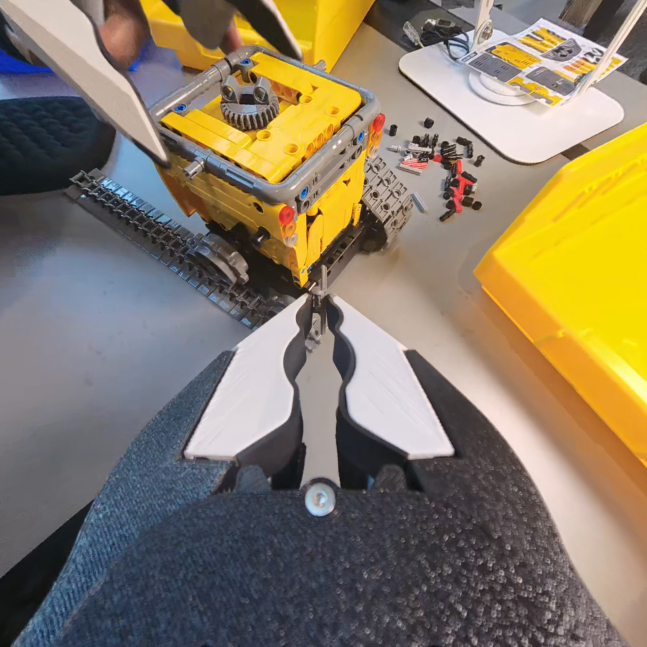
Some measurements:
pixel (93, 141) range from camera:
27.6 cm.
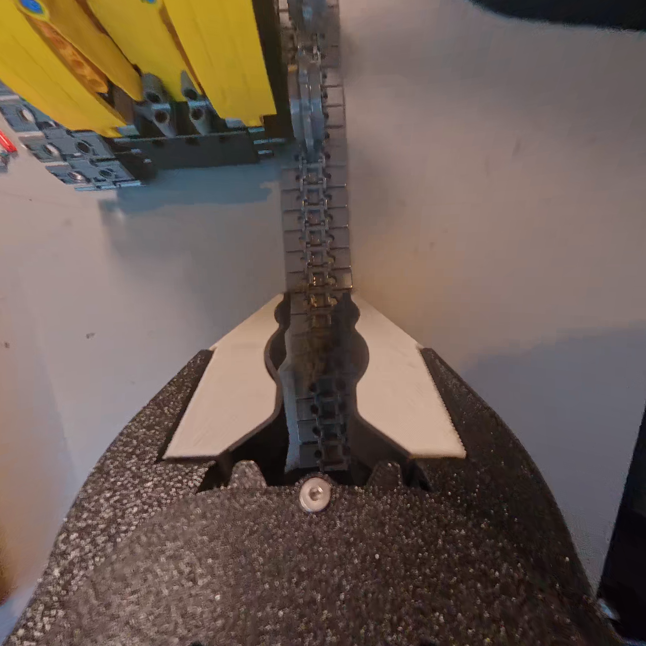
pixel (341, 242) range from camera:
15.9 cm.
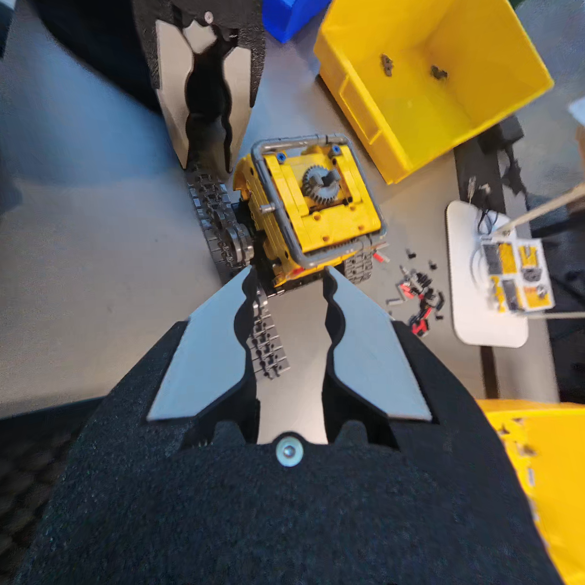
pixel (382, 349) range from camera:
8.1 cm.
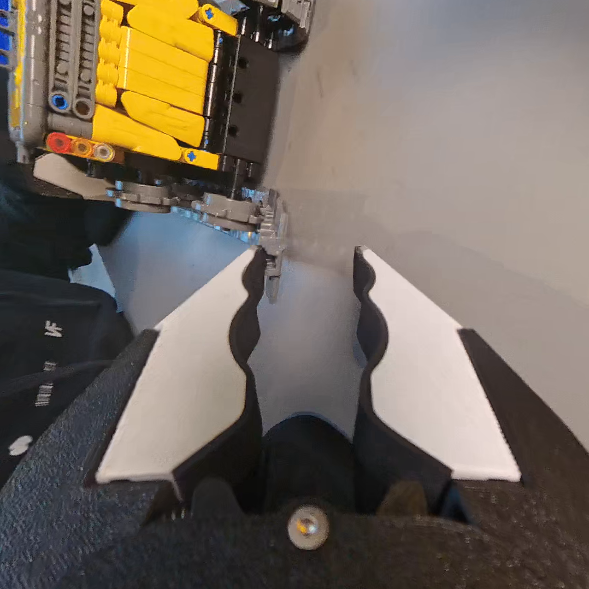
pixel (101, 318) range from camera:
41.9 cm.
